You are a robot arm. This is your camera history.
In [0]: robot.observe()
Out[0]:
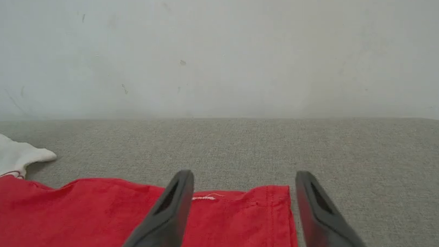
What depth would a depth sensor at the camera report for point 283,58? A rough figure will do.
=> Relative to the camera, point 283,58 sits at a depth of 0.45 m.
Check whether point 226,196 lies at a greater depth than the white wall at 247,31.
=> No.
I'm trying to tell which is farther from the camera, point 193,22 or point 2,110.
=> As for point 193,22 and point 2,110, the farther away is point 2,110.
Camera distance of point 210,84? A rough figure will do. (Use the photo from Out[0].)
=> From where the picture was taken, point 210,84 is about 0.50 m away.
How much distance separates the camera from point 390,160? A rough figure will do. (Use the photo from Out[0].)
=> The estimated depth of point 390,160 from the camera is 0.27 m.
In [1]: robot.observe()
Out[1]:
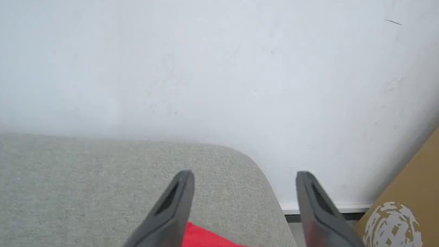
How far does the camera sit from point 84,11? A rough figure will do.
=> The distance between the lens and point 84,11 is 0.40 m.
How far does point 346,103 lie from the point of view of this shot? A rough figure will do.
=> Seen from the camera, point 346,103 lies at a depth of 0.58 m.
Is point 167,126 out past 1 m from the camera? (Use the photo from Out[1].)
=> No.
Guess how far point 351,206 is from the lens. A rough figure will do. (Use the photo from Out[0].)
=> The distance from the camera to point 351,206 is 0.22 m.
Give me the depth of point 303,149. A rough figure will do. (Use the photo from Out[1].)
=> From the lens, point 303,149 is about 0.64 m away.
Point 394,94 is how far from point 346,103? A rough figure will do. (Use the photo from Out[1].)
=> The distance from point 346,103 to point 394,94 is 0.12 m.
